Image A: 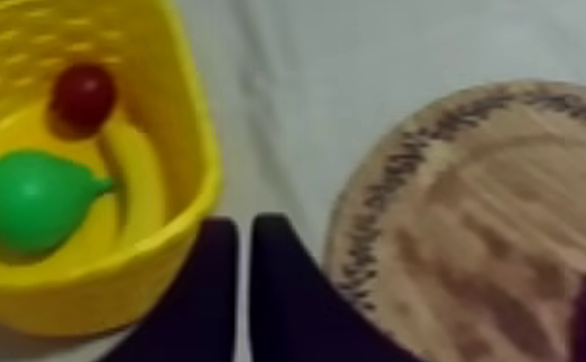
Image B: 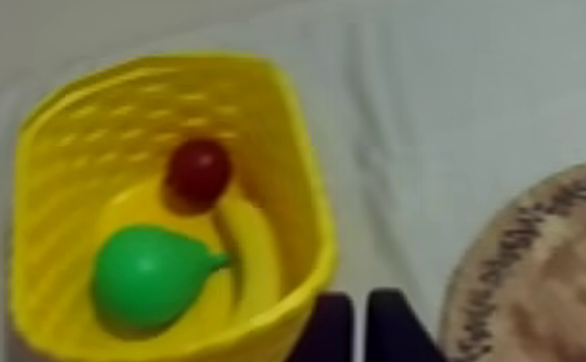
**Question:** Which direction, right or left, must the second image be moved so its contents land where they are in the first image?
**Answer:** Left.

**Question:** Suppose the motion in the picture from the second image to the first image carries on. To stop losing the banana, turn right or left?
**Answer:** Left.

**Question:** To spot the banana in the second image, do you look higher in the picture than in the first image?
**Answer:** No.

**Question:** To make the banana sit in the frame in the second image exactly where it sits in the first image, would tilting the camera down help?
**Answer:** Yes.

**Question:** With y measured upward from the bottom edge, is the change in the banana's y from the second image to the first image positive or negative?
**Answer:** Positive.

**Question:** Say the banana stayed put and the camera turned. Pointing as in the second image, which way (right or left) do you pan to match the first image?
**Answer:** Right.

